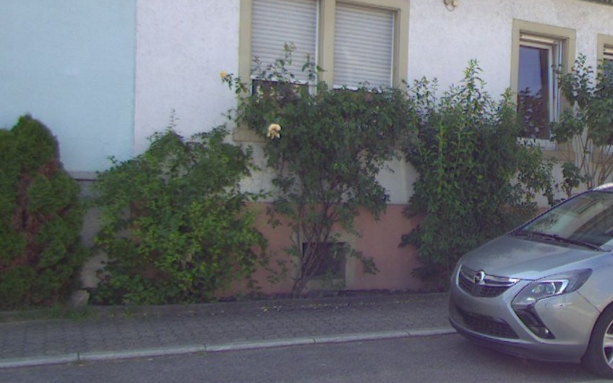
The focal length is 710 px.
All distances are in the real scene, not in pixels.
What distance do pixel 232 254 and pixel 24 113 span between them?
260 centimetres

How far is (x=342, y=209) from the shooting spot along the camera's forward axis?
8.78 m

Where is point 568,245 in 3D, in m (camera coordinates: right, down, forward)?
(2.26, 0.45, 5.89)

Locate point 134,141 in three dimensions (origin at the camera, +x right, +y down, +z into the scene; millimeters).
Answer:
(-1920, -541, 8580)

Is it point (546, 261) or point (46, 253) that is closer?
point (546, 261)

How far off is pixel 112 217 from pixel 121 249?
1.43 feet

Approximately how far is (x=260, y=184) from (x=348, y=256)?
1.47m

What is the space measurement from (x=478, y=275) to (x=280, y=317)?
2.25 m

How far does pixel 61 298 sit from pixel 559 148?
7.06 metres

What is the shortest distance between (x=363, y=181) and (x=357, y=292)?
1370mm

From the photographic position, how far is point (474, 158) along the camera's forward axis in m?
8.98

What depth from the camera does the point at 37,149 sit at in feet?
24.9

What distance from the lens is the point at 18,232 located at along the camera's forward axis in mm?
7487

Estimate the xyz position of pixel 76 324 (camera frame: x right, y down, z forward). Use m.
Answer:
(-2.08, 1.19, 6.98)

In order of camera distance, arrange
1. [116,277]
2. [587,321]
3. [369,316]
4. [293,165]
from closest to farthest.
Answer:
[587,321] → [369,316] → [116,277] → [293,165]

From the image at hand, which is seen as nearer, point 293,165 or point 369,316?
point 369,316

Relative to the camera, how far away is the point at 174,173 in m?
8.51

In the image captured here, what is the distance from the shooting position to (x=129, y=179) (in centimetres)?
807

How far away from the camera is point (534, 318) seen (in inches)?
216

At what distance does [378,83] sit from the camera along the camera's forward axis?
9666 millimetres

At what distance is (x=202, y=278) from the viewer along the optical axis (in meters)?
8.28

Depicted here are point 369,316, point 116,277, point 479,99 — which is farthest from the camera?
point 479,99

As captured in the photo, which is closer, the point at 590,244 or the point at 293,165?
the point at 590,244
